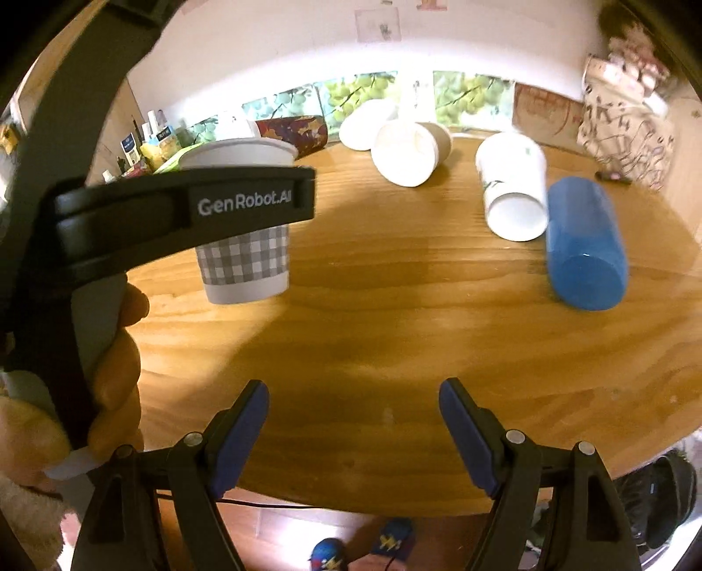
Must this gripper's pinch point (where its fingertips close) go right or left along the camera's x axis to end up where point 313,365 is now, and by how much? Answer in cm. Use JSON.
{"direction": "left", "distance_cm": 2.6}

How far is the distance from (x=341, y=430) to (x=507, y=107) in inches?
22.16

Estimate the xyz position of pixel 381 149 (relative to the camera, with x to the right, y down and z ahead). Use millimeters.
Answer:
(28, -167, 247)

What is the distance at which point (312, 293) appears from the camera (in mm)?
193

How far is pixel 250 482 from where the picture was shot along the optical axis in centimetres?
12.2

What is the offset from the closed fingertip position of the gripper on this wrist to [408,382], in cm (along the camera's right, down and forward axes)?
(2.8, 0.4, 1.5)

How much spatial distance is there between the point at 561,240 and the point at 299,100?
488 millimetres

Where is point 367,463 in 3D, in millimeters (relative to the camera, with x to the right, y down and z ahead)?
(6, 78, 122)

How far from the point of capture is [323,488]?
0.117m

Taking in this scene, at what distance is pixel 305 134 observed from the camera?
32.1 centimetres

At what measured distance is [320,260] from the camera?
8.33 inches

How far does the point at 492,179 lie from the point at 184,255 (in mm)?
315

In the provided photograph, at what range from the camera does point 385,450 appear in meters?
0.125

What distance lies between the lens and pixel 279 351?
0.169m

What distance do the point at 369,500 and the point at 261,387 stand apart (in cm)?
7.8

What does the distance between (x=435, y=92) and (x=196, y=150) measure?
0.460m

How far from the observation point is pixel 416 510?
4.08 inches

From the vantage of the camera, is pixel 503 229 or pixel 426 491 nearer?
pixel 426 491

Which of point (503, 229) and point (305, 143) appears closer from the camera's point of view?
point (503, 229)

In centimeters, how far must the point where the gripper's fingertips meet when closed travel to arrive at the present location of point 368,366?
2.6

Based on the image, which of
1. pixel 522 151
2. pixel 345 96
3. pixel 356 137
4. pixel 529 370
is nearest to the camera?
pixel 529 370

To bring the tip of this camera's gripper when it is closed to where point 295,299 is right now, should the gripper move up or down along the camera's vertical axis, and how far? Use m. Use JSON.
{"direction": "up", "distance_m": 0.044}

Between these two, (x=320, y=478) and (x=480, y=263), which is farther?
(x=480, y=263)

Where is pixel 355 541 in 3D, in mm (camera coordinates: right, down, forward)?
(0, 703, 601)

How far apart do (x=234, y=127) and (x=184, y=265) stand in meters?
0.381

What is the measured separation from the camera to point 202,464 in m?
0.063

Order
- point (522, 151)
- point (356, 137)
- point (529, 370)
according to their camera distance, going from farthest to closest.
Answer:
point (356, 137) → point (522, 151) → point (529, 370)
